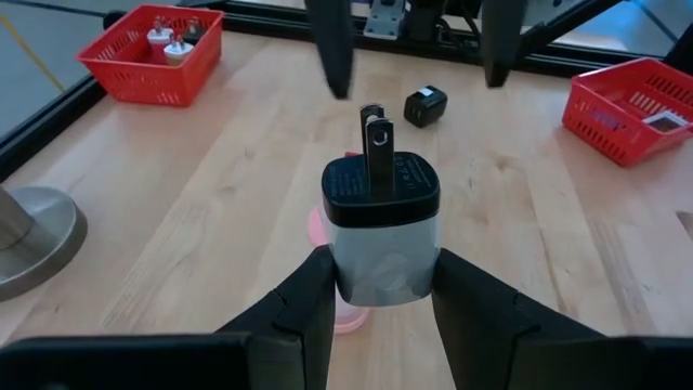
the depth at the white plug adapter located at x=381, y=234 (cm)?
8.6
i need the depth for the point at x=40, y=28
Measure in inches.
90.8
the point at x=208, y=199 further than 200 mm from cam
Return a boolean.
true
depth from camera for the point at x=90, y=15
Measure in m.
2.475
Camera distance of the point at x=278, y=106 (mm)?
419
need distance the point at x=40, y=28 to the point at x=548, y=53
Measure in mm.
3083
